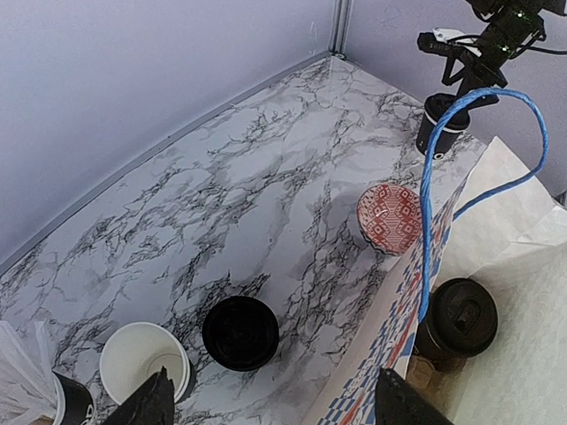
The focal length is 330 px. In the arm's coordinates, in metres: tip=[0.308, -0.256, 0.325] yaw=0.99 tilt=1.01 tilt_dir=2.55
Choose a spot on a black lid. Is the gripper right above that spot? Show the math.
Black lid: at (240, 327)
Where the gripper would land: (269, 404)
Gap right in the picture ≈ -0.035 m
Gap up in the picture ≈ 0.095 m
Picture right, in the arm's axes = (cos(yaw), sin(yaw)) = (cos(0.99), sin(0.99)) = (0.549, 0.836)
Picture up, in the arm's axes = (-sin(yaw), cos(yaw)) = (-0.836, 0.549)
Move = gap right * picture right + gap up * picture up = -0.035 * (0.549, 0.836) + 0.095 * (-0.836, 0.549) = (-0.099, 0.023) m
Goal = tip + move = (0.308, -0.256) + (-0.099, 0.023) = (0.209, -0.233) m
Length of the move = sqrt((-0.099)^2 + 0.023^2) = 0.102 m
Lined up (within 0.02 m)? 0.102 >= 0.02, so no
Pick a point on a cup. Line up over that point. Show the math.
Cup: at (141, 348)
Where the gripper would land: (269, 404)
Gap right in the picture ≈ -0.142 m
Gap up in the picture ≈ 0.054 m
Picture right, in the arm's axes = (cos(yaw), sin(yaw)) = (cos(0.99), sin(0.99)) = (0.549, 0.836)
Picture up, in the arm's axes = (-sin(yaw), cos(yaw)) = (-0.836, 0.549)
Move = gap right * picture right + gap up * picture up = -0.142 * (0.549, 0.836) + 0.054 * (-0.836, 0.549) = (-0.123, -0.089) m
Goal = tip + move = (0.308, -0.256) + (-0.123, -0.089) = (0.185, -0.345) m
Length of the move = sqrt((-0.123)^2 + (-0.089)^2) = 0.152 m
Already lined up (within 0.02 m)? 0.152 >= 0.02, so no
